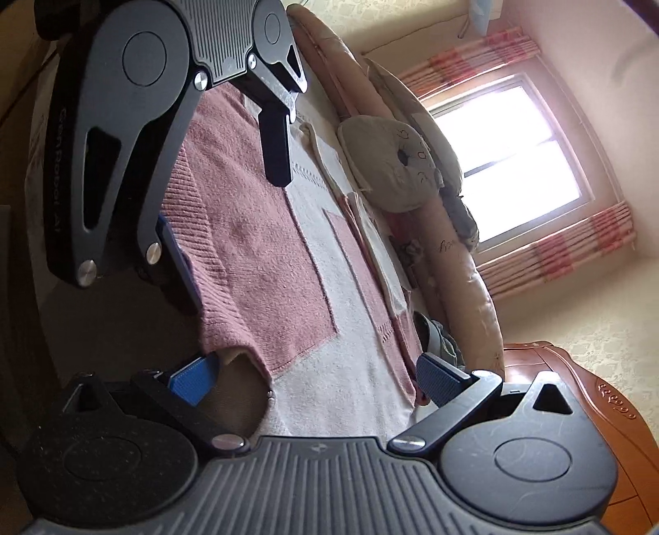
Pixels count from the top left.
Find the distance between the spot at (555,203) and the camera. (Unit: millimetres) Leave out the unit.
2174
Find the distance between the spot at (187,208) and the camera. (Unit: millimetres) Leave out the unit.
169
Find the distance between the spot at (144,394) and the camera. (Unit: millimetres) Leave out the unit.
73
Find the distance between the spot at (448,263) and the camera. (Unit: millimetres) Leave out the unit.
915
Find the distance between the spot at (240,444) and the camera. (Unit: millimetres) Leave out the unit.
55
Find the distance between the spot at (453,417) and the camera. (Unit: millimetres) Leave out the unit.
65
